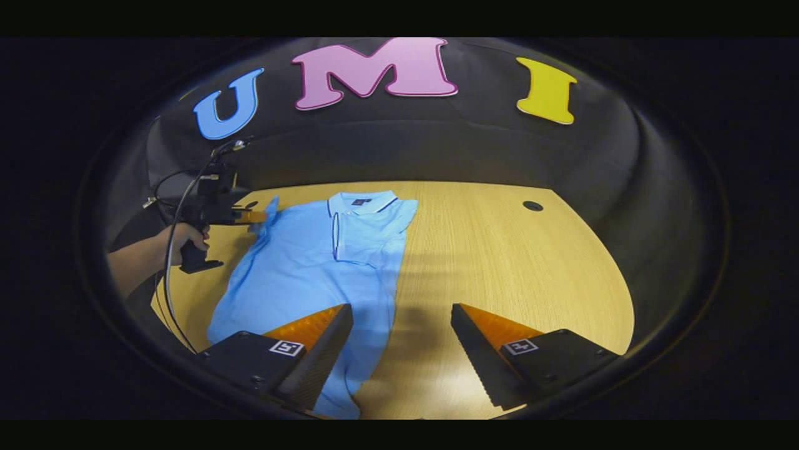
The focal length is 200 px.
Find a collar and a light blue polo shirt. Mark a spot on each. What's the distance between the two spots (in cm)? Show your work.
Collar: at (345, 202), depth ≈ 50.5 cm
Light blue polo shirt: at (320, 263), depth ≈ 33.7 cm
Offset across the image ≈ 15.2 cm
Depth offset = 50.5 - 33.7 = 16.8 cm
Straight-line distance = √(offset across the image² + depth offset²) = √(15.2² + 16.8²) = 22.7 cm
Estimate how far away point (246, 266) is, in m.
0.320
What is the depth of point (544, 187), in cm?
57.5
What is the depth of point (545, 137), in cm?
42.4
